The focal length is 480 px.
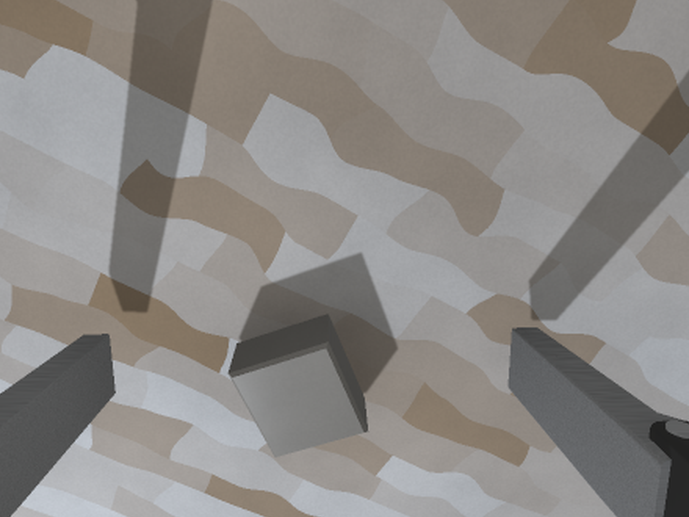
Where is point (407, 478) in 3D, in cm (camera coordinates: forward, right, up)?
(16.9, 2.2, -7.6)

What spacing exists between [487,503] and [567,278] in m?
0.090

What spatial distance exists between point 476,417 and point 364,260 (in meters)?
0.067

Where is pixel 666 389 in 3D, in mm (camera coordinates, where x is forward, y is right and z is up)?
(156, 99, -40)

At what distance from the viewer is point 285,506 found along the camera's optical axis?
0.570ft

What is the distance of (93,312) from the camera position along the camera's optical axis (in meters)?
0.139

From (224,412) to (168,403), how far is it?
0.018 metres

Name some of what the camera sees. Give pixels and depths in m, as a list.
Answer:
- block (299,386): 0.131 m

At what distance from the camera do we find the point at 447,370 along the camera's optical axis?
0.151 m

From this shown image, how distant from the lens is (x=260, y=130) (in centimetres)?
11.9

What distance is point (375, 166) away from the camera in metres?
0.124

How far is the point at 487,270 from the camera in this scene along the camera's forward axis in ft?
0.450

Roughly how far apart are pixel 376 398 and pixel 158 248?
0.081 m

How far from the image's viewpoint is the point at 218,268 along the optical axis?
0.134 m

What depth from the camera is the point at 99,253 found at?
0.131 m
